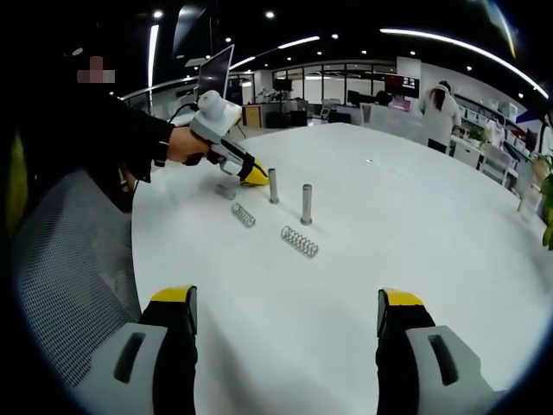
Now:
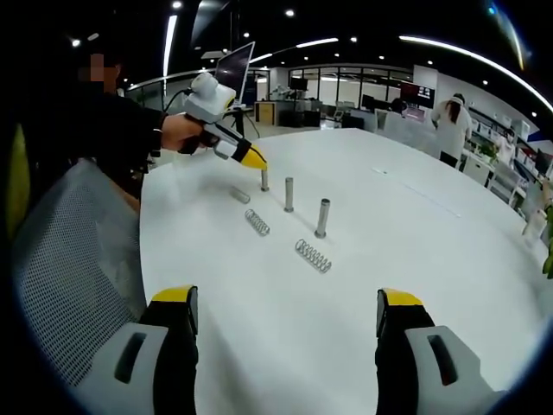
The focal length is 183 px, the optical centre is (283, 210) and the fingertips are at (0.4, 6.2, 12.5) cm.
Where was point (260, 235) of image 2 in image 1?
[246, 227]
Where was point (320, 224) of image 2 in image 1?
[304, 210]
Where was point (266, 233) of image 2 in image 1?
[252, 225]
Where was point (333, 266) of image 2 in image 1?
[320, 251]
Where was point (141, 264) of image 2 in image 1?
[133, 264]
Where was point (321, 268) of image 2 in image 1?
[308, 253]
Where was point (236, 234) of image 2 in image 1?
[223, 228]
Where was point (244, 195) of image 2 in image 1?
[230, 192]
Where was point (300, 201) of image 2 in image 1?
[285, 192]
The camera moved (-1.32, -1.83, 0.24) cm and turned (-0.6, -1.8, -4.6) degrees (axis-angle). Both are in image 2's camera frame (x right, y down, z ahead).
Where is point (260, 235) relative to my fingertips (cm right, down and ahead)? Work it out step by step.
Same point in image 1: (246, 227)
Lens distortion: small
Without the rotation = (246, 227) rotated by (0.6, 1.8, 4.6) degrees = (251, 222)
Disparity in y = 222 - 235 = -13 px
Pixels from centre = 222 - 210 = 12 px
Depth = (focal length · move down - pixels from centre · move ahead) / disparity = (183 · (-1.83) - 12 · 0.24) / (-13) = (-334.89 - 2.88) / (-13) = -337.77 / (-13) = 26.0 cm
Right of the camera = (x - centre x) · depth / focal length = (260 - 283) · 26.0 / 183 = -3.3 cm
Down from the camera = (y - centre y) · depth / focal length = (235 - 210) · 26.0 / 183 = 3.6 cm
From the fingertips = (right, down, depth) - fingertips = (-3.3, 3.6, 26.0) - (0.4, 6.2, 12.5) = (-3.7, -2.6, 13.5) cm
Between the fingers? no
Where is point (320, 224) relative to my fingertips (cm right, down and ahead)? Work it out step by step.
Same point in image 1: (304, 210)
Lens distortion: small
Without the rotation = (304, 210) rotated by (0.6, 1.8, 4.6) degrees = (310, 210)
Disparity in y = 210 - 224 = -14 px
Pixels from centre = 210 - 210 = 0 px
Depth = (focal length · move down - pixels from centre · move ahead) / disparity = (183 · (-1.83) - 0 · 0.24) / (-14) = (-334.89 - 0) / (-14) = -334.89 / (-14) = 23.9 cm
Right of the camera = (x - centre x) · depth / focal length = (320 - 283) · 23.9 / 183 = 4.8 cm
Down from the camera = (y - centre y) · depth / focal length = (224 - 210) · 23.9 / 183 = 1.8 cm
From the fingertips = (right, down, depth) - fingertips = (4.8, 1.8, 23.9) - (0.4, 6.2, 12.5) = (4.4, -4.4, 11.4) cm
Between the fingers? no
